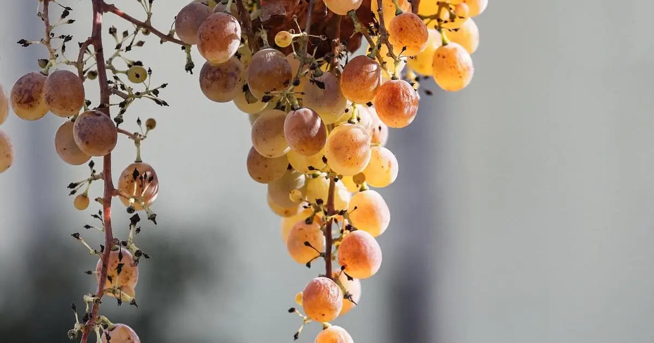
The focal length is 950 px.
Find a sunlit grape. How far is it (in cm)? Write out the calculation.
Position in the image: (347, 149)
Opposite edges: (344, 174), (351, 124)
Apparent size = sqrt((351 - 344)**2 + (174 - 124)**2) = 50 px
Physical size ~ 1.6 cm
Distance from the camera = focal length * physical size / apparent size = 950 * 1.6 / 50 = 30.4 cm
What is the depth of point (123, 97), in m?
0.28
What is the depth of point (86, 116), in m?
0.27
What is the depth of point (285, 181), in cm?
34.1
